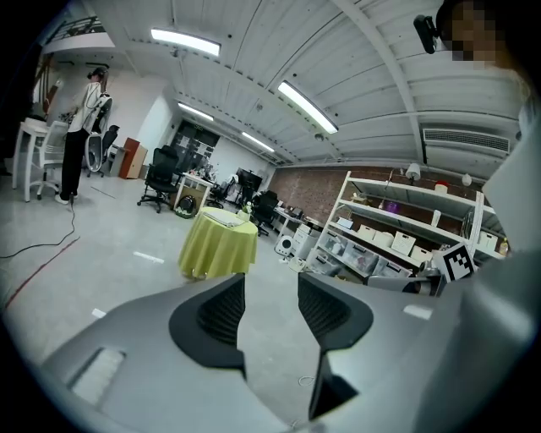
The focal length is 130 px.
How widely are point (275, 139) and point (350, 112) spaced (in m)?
2.85

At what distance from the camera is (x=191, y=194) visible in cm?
226.2

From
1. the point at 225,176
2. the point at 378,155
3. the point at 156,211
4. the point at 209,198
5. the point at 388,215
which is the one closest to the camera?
the point at 388,215

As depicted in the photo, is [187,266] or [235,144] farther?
[235,144]

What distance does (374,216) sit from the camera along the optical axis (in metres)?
1.82

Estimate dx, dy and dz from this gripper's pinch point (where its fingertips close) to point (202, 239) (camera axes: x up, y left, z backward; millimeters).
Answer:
(-131, 490, -689)

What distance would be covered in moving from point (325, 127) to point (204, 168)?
306.8 centimetres

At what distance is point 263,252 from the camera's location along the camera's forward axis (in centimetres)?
232.0

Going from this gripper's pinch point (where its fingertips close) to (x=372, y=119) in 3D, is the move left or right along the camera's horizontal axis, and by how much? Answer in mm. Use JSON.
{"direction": "right", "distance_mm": 1536}

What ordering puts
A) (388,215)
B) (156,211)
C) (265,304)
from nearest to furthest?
1. (265,304)
2. (388,215)
3. (156,211)

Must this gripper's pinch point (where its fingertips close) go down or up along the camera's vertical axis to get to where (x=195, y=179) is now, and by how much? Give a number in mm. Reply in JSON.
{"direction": "up", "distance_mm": 680}

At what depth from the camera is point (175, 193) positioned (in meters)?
1.93

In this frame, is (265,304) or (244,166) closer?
(265,304)

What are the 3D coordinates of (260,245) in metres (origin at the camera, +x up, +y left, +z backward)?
(-0.678, 0.254, -2.581)

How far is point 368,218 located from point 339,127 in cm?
185.9

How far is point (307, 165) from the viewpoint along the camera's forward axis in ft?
13.64

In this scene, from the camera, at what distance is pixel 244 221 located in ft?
3.71

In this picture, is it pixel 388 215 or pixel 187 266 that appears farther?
pixel 388 215

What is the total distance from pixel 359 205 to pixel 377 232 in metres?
0.50

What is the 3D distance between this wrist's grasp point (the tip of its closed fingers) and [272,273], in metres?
1.82

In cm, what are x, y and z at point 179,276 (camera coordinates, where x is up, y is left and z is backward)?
(-57.1, 84.2, -93.3)

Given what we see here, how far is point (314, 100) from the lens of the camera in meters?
1.80

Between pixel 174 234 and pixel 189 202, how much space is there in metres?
0.81

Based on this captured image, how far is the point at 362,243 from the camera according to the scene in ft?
6.49

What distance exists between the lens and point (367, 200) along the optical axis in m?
1.79

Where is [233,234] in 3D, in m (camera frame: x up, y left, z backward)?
(-0.145, 0.261, -0.820)

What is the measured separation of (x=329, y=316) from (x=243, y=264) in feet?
3.08
